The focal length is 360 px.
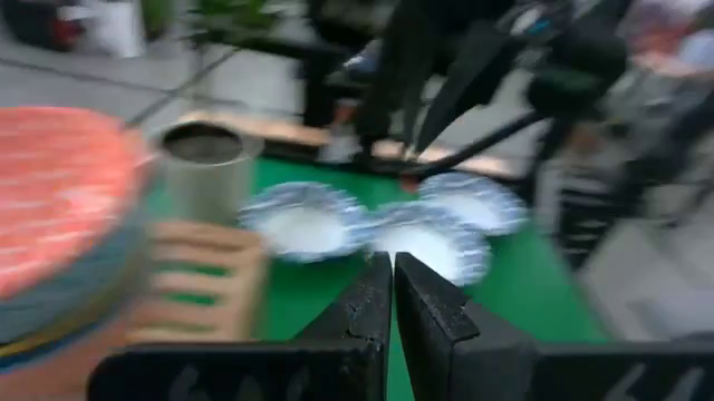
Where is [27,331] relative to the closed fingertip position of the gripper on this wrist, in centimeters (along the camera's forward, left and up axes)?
(2.4, 13.4, -2.8)

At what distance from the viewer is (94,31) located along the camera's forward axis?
10.410ft

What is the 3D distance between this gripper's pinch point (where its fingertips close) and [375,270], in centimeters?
1.9

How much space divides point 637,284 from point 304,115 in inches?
82.78

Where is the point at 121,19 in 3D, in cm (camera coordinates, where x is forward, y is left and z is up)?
(310.2, 207.4, 160.7)

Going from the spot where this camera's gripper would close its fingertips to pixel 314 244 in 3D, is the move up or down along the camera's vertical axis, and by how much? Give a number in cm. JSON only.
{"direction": "down", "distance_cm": 4.2}

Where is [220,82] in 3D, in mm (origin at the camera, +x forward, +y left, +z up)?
(3067, 1191, 1036)

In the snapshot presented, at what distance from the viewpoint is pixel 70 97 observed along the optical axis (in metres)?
2.513

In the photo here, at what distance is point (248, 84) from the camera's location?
315.0 cm

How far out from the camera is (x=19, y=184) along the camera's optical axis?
15.0cm

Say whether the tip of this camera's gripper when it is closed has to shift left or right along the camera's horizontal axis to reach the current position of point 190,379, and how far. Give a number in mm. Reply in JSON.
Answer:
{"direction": "left", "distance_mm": 27}

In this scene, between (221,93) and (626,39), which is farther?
(221,93)

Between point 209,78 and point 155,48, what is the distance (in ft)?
3.581

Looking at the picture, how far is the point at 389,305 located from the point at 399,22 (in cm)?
17.5

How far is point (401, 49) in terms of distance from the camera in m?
0.203

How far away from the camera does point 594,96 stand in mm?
207

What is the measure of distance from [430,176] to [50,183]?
2.223 ft

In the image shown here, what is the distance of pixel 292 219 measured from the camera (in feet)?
1.907

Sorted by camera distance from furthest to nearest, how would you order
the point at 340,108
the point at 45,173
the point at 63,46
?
1. the point at 63,46
2. the point at 340,108
3. the point at 45,173

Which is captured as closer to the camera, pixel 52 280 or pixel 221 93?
pixel 52 280

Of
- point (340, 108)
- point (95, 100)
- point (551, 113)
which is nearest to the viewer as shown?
point (551, 113)

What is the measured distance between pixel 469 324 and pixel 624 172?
912mm

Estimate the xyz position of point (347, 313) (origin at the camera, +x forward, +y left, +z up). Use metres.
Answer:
(0.067, 0.002, -0.020)

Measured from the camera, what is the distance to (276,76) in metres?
3.427

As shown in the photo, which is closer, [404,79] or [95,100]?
[404,79]

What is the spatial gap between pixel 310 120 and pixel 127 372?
3.528 ft

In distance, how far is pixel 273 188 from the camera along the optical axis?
58.6 cm
